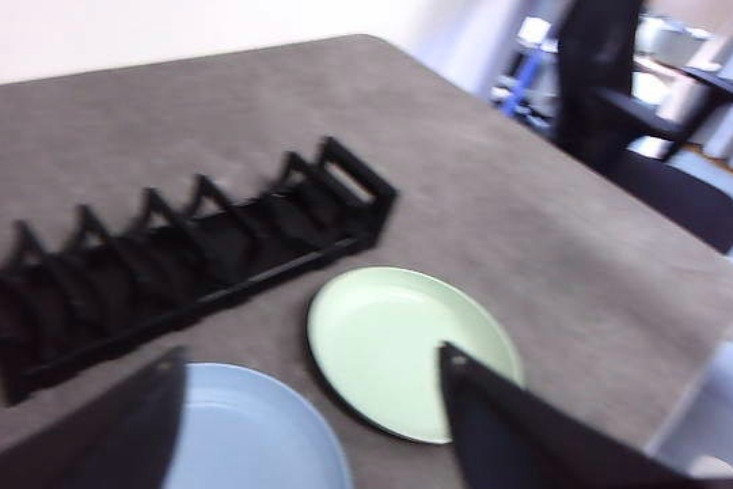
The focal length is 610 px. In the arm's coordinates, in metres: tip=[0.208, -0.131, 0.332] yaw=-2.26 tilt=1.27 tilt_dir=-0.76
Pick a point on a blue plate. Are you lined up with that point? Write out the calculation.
Blue plate: pixel (255, 470)
Going straight down, the gripper lands: below the picture
Gap right in the picture: about 0.026 m
Gap up in the picture: about 0.168 m
Picture right, in the arm's axes = (cos(yaw), sin(yaw)) = (cos(-2.26), sin(-2.26)) = (-0.636, -0.772)
Picture up, in the arm's axes = (-sin(yaw), cos(yaw)) = (0.772, -0.636)
Move = gap right * picture right + gap up * picture up = 0.026 * (-0.636, -0.772) + 0.168 * (0.772, -0.636) = (0.113, -0.127) m
Target = tip + move = (0.208, -0.131) + (0.113, -0.127) = (0.321, -0.258) m
Distance to move = sqrt(0.113^2 + (-0.127)^2) = 0.170 m
Lined up (within 0.02 m)? 0.170 >= 0.02, so no
